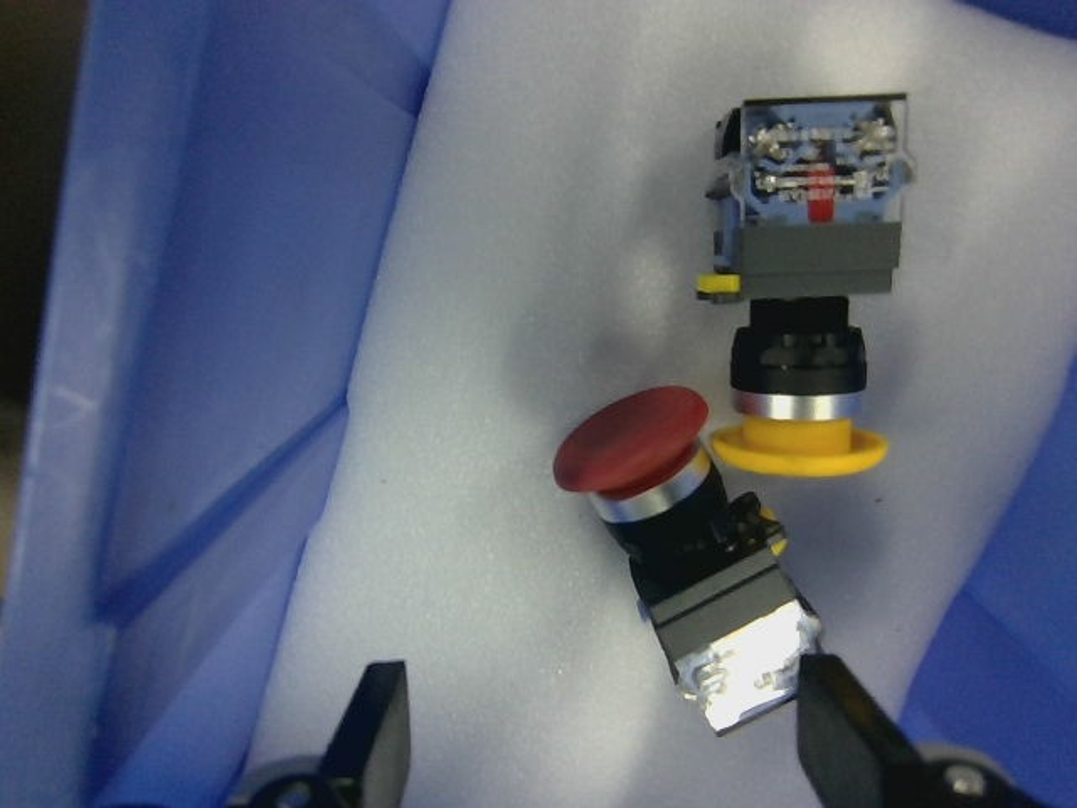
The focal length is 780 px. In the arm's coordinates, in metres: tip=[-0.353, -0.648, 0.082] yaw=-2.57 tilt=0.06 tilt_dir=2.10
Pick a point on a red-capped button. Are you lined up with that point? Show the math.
Red-capped button: pixel (636, 441)
Where the gripper would land: (586, 584)
Gap right in the image ≈ 0.010 m
Gap up in the image ≈ 0.047 m
Image right, in the arm's axes = (cos(yaw), sin(yaw)) = (cos(-2.57), sin(-2.57)) = (-0.841, -0.541)
Image up, in the arm's axes = (-sin(yaw), cos(yaw)) = (0.541, -0.841)
Move = gap right * image right + gap up * image up = 0.010 * (-0.841, -0.541) + 0.047 * (0.541, -0.841) = (0.017, -0.045) m
Target = tip + move = (-0.353, -0.648) + (0.017, -0.045) = (-0.336, -0.693) m
Length of the move = sqrt(0.017^2 + (-0.045)^2) = 0.048 m
Lined up (within 0.02 m)? 0.048 >= 0.02, so no
